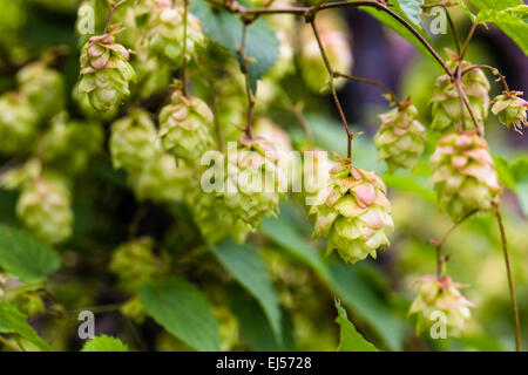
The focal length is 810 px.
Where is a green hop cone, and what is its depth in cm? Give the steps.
Position in the image: (352, 212)
Edges: (347, 159), (357, 260)
Span in pixels = sqrt((357 - 347)^2 + (260 - 159)^2) = 101 px
Physical span: about 3.5 cm
Depth = focal length * physical span / span in pixels = 810 * 3.5 / 101 = 28.1 cm
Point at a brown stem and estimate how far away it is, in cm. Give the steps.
Position in the image: (509, 279)
Edges: (496, 204), (520, 350)
Span in pixels = sqrt((520 - 496)^2 + (350 - 204)^2) = 148 px
Physical span: about 5.8 cm
Depth = focal length * physical span / span in pixels = 810 * 5.8 / 148 = 31.7 cm
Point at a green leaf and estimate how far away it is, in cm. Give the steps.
Position in the image: (251, 277)
Edges: (225, 240), (279, 338)
Span in pixels = sqrt((279 - 225)^2 + (338 - 240)^2) = 112 px
Physical span: about 5.4 cm
Depth = focal length * physical span / span in pixels = 810 * 5.4 / 112 = 39.1 cm
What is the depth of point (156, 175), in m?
0.40
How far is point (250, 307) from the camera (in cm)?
41.7
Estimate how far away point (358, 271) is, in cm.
49.2
